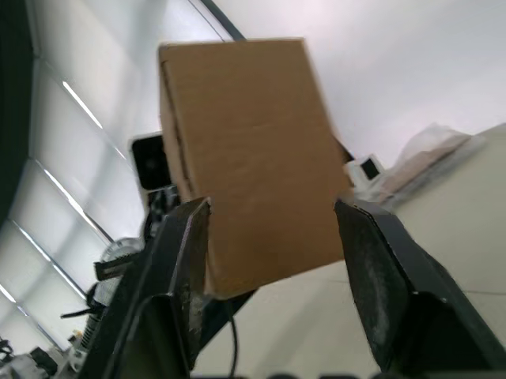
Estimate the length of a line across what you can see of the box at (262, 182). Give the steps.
Physical size ≈ 9.1 cm
Opposite edges: (220, 42), (290, 275)
Size in the image = √((290 − 220)² + (275 − 42)²) = 243 px
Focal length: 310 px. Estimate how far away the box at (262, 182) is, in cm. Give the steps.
Depth = focal length × physical size ÷ size in the image = 310 × 9.1 ÷ 243 = 11.6 cm
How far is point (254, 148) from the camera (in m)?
0.12
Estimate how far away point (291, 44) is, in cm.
12.5
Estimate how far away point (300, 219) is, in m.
0.11
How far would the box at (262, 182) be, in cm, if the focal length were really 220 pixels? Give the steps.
Depth = focal length × physical size ÷ size in the image = 220 × 9.1 ÷ 243 = 8.2 cm
